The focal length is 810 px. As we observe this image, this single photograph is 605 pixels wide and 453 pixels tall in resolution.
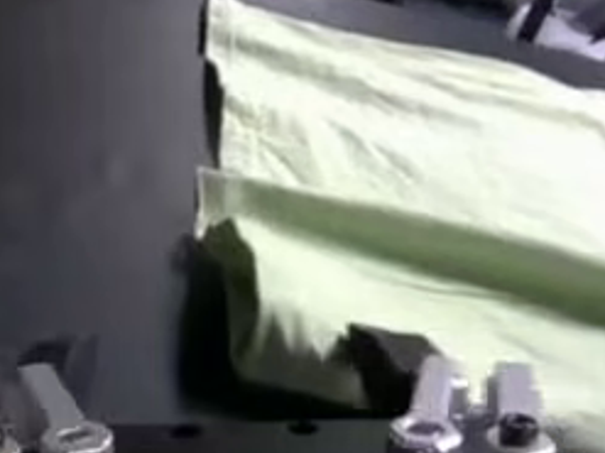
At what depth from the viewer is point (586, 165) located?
18.27 inches

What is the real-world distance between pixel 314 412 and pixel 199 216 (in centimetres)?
8.1

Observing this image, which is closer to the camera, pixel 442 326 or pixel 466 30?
pixel 442 326

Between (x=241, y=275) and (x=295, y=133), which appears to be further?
(x=295, y=133)

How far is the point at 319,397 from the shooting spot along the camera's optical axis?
0.257 metres

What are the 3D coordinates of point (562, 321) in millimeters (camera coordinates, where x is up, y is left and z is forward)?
(-34, -94, 314)

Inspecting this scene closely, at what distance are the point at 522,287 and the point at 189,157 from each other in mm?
138

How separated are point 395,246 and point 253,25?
204 millimetres

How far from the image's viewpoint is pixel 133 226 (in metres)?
0.280

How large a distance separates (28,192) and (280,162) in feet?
0.377

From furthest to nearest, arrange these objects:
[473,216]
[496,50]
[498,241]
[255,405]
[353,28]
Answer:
[496,50] > [353,28] > [473,216] > [498,241] > [255,405]

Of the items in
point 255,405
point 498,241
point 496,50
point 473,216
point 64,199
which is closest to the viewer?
point 255,405

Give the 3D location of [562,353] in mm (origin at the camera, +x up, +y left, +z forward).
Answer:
(-44, -90, 303)

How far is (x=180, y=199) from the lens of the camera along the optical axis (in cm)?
30.5

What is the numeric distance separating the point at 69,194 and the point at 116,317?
0.063 meters

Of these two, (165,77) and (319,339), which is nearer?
(319,339)

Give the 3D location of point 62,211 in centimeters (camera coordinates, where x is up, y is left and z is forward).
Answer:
(0.5, 8.3, 27.2)

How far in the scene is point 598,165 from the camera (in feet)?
1.543

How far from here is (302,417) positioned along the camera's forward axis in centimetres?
25.0

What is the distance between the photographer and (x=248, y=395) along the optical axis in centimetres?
23.6

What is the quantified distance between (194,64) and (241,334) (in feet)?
0.679

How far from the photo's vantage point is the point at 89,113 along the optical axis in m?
0.334

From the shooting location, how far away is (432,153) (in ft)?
1.323
